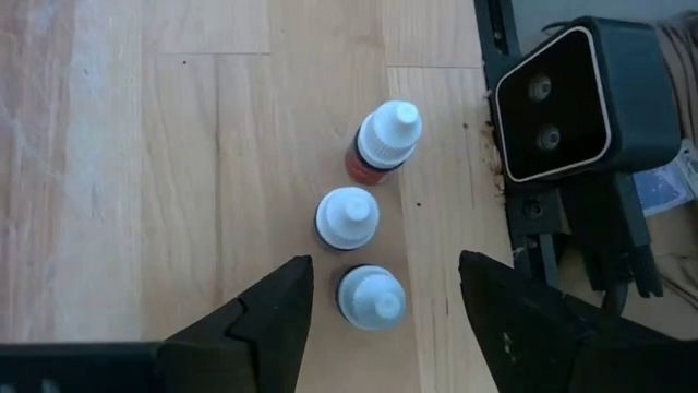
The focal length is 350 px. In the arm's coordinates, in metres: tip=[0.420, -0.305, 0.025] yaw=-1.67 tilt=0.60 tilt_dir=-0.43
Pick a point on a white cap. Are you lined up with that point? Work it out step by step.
White cap: pixel (372, 301)
Where the gripper would land if lowered straight down: (365, 264)
Gap right in the picture ≈ -0.009 m
Gap up in the picture ≈ -0.010 m
Picture right, in the arm's axes = (cos(yaw), sin(yaw)) = (cos(-1.67), sin(-1.67)) = (-0.099, -0.995)
Picture up, in the arm's axes = (-sin(yaw), cos(yaw)) = (0.995, -0.099)
Move = gap right × picture right + gap up × picture up = -0.009 × (-0.099, -0.995) + (-0.010) × (0.995, -0.099) = (-0.009, 0.010) m
New position = tip + move = (0.420, -0.305) + (-0.009, 0.010) = (0.411, -0.295) m
Distance to move = √((-0.009)² + 0.010²) = 0.013 m
Lined up (within 0.02 m)? 0.013 < 0.02, so yes
